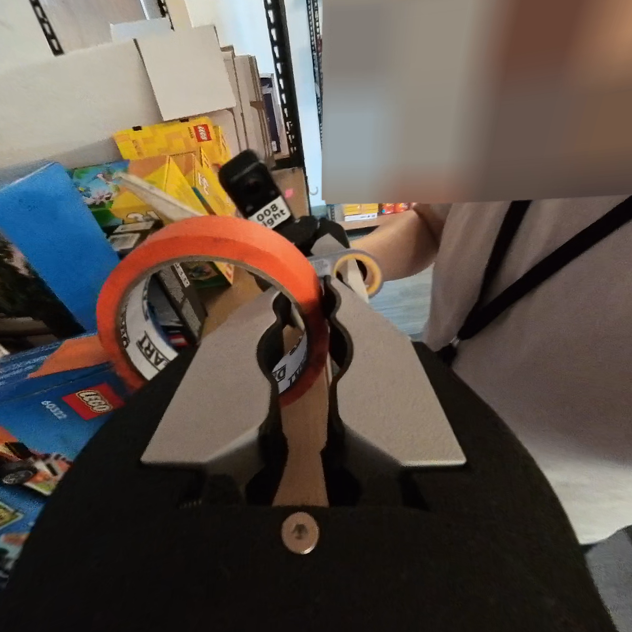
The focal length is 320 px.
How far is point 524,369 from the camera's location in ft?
0.891

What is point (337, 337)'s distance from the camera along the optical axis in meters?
0.103

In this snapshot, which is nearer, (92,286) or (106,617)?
(106,617)

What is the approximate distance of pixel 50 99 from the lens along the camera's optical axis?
385 mm

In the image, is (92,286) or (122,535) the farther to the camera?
(92,286)

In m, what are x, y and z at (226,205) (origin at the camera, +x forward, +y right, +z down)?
(0.485, -0.138, -0.172)

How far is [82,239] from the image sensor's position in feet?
0.786

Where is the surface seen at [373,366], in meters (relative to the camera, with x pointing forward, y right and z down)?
(0.087, 0.016, 0.014)

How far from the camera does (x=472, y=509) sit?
5.8 cm

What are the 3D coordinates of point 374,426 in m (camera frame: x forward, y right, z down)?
(0.072, 0.013, 0.024)

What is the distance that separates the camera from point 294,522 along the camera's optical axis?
5.3 cm

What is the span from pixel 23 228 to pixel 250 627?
0.819ft

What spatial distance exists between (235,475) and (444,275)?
335mm

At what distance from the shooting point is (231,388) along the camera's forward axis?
0.080 meters

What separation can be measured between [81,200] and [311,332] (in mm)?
232

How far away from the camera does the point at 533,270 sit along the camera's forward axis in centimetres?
25.0

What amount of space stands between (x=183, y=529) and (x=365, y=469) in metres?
0.037

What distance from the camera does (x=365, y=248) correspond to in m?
0.416

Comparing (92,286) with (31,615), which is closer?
(31,615)

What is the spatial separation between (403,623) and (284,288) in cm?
9.3

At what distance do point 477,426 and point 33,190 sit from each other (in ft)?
0.907
